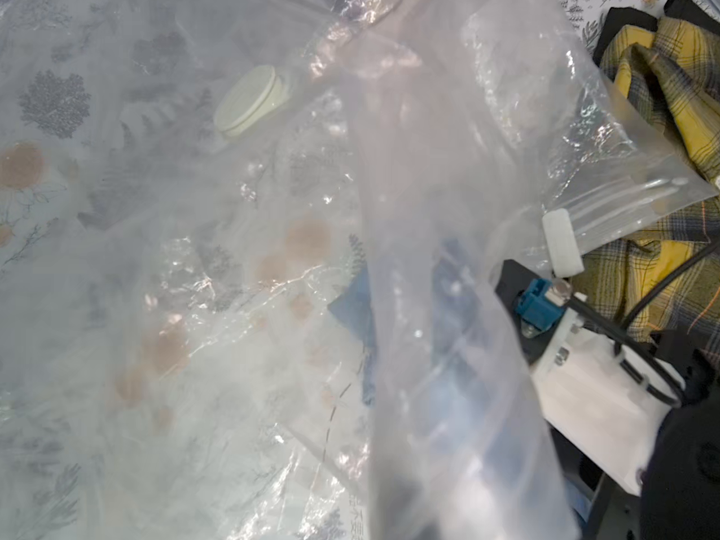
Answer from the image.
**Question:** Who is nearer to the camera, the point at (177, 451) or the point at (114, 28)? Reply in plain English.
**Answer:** Weighing the point at (177, 451) against the point at (114, 28) for camera distance, the nearer is the point at (177, 451).

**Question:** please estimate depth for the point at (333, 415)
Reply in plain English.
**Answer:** The camera sees the point at (333, 415) at a depth of 32.6 cm.

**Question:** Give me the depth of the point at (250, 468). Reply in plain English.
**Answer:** From the viewpoint of this photo, the point at (250, 468) is 32.1 cm away.

